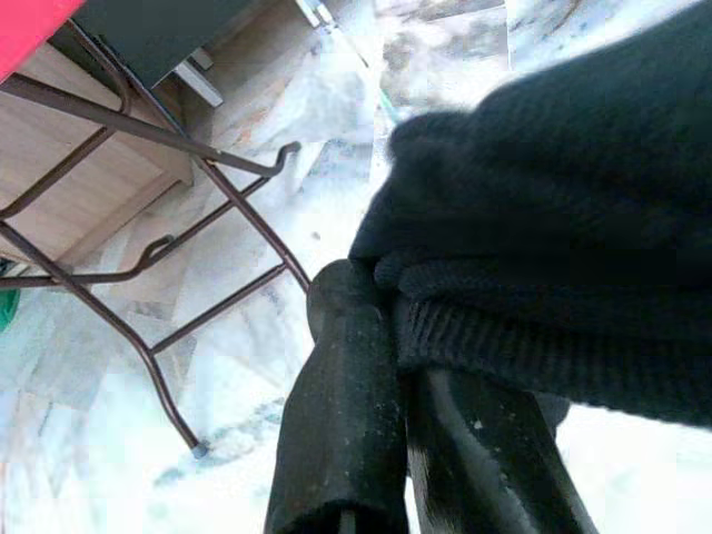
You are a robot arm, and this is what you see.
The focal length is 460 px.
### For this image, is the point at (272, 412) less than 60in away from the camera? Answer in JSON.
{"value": true}

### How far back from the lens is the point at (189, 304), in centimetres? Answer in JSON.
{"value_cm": 111.8}

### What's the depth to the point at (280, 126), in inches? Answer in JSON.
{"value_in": 48.1}

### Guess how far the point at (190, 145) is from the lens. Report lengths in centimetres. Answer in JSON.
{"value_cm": 69.4}

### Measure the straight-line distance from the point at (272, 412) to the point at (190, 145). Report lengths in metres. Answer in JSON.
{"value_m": 0.520}

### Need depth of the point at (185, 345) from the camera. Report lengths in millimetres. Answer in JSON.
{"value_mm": 1074}

